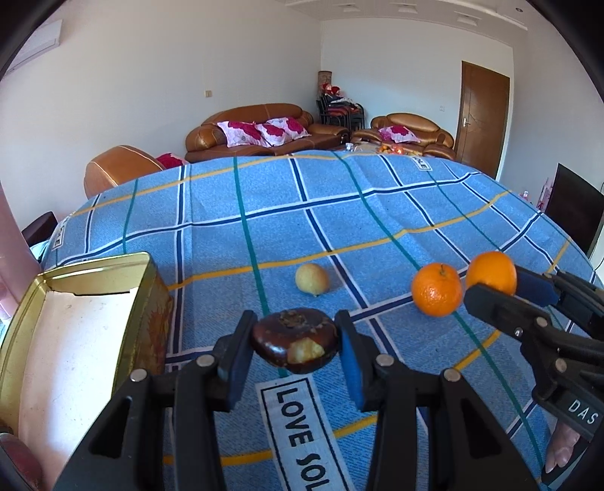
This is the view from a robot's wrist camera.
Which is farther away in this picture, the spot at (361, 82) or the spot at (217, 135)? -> the spot at (361, 82)
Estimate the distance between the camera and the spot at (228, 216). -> around 0.27 metres
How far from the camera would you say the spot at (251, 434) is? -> around 0.11 metres
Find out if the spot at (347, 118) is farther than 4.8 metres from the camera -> no
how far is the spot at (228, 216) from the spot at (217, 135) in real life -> around 2.27 metres
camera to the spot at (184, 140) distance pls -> around 2.14 metres
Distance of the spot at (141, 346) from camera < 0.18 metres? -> yes
